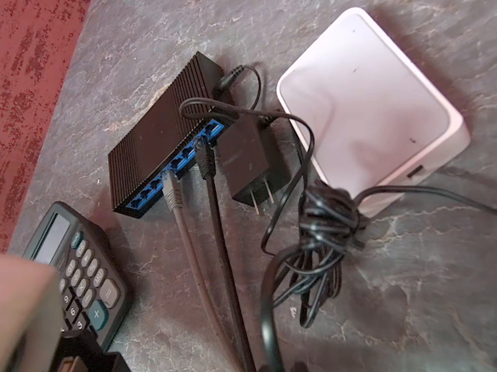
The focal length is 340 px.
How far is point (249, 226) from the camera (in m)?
0.24
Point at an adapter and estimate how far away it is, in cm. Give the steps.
Position in the image: (252, 161)
Edges: (235, 122), (268, 202)
Size in the image = √((268 − 235)² + (202 − 122)²) = 87 px
Actual size ≈ 5.7 cm
Depth = focal length × actual size / size in the image = 340 × 5.7 / 87 = 22.3 cm
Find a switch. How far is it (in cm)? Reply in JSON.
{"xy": [158, 142], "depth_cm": 29.6}
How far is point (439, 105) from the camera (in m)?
0.16
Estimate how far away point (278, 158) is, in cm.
23.0
